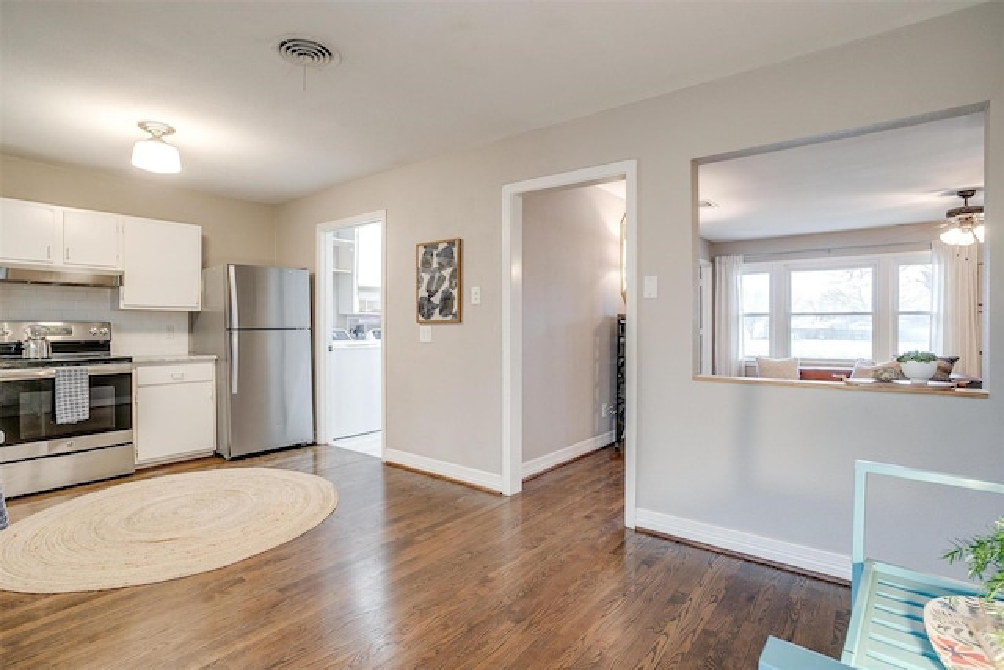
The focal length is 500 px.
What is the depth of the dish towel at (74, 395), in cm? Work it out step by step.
Opposite edges: (71, 367), (72, 424)
Real size ≈ 39.2 cm
Apparent size = sqrt((72 - 71)^2 + (424 - 367)^2) = 57 px
Depth = focal length * real size / apparent size = 500 * 39.2 / 57 = 343.9 cm
